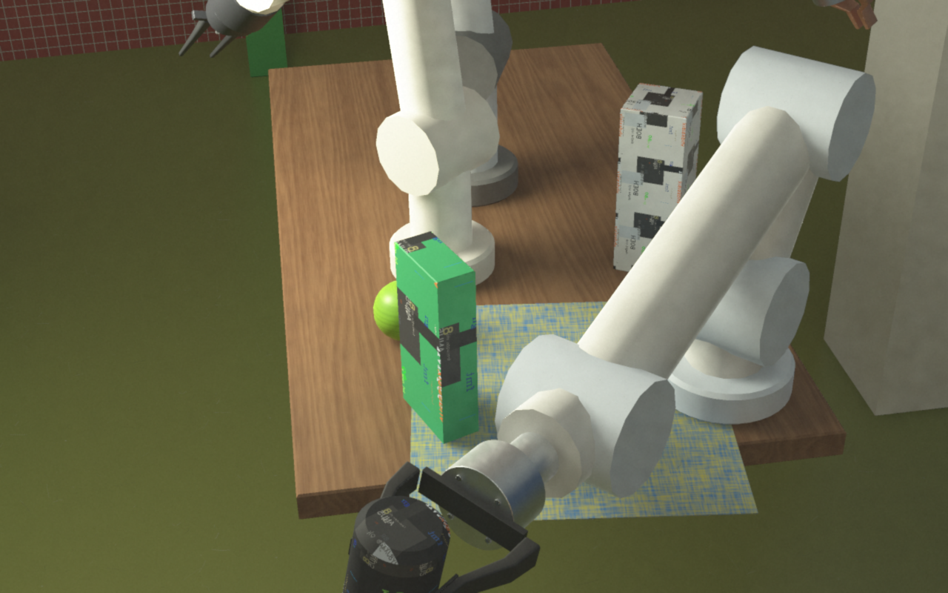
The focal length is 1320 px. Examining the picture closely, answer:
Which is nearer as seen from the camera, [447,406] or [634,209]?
[447,406]

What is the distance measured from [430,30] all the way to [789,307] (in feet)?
1.429

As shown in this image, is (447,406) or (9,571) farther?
(9,571)

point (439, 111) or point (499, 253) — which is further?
point (499, 253)

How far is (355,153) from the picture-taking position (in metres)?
1.696

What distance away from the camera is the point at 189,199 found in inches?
133.20

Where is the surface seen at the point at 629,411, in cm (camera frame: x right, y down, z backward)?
(11.7, 8.6, -99.0)

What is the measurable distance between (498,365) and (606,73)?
728 millimetres

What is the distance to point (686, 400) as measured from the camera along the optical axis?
121.5 centimetres

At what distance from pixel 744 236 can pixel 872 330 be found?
1551 millimetres

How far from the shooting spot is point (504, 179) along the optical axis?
5.139 feet

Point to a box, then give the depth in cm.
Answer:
(653, 164), 136.3 cm

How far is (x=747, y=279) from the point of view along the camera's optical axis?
115.9 cm

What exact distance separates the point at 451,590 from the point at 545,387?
213mm

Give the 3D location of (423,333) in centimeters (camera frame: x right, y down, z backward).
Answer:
(-4.5, 3.2, -116.5)

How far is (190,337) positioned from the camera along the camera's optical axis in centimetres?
286.0

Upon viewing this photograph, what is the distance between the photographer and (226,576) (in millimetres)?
2254

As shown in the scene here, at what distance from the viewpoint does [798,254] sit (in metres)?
3.102
